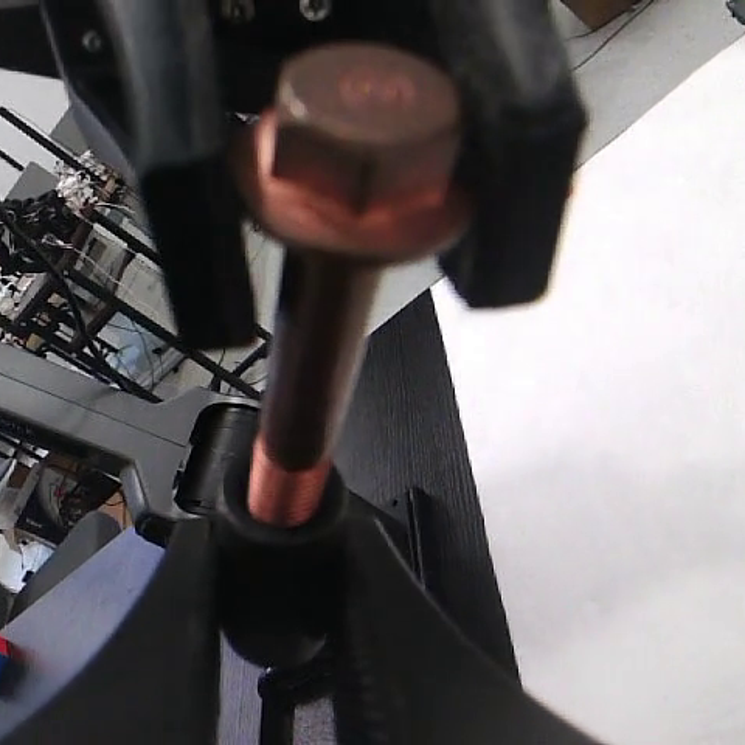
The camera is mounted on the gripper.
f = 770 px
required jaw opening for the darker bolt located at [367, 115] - 14mm
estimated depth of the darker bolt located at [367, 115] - 57mm
